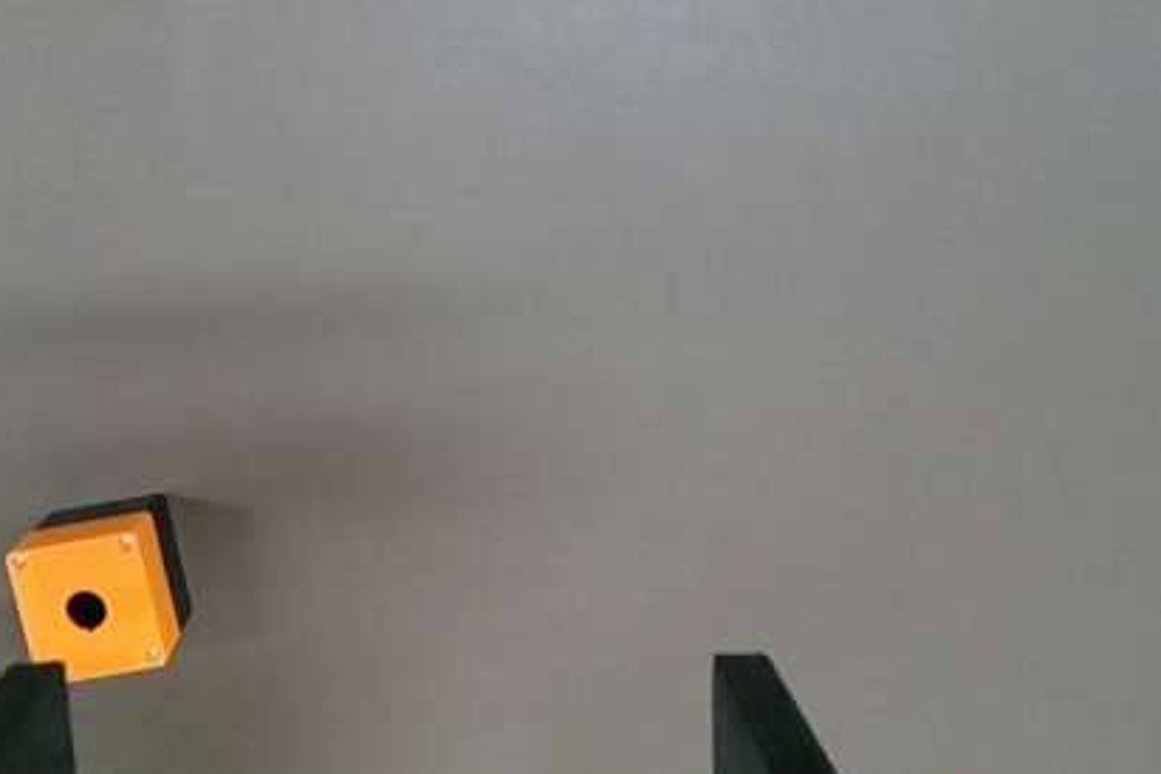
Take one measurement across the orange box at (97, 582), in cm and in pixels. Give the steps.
Physical span: about 9.0 cm
Edge pixels: (83, 510), (116, 673)
Apparent span = sqrt((116 - 83)^2 + (673 - 510)^2) = 166 px
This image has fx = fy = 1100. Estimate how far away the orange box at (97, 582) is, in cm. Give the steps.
Depth = focal length * physical span / apparent span = 1100 * 9.0 / 166 = 59.6 cm
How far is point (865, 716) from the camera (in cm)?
66.4
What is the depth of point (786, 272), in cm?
62.3
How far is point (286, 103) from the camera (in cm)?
60.6
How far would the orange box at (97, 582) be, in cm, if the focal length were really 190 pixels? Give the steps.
Depth = focal length * physical span / apparent span = 190 * 9.0 / 166 = 10.3 cm
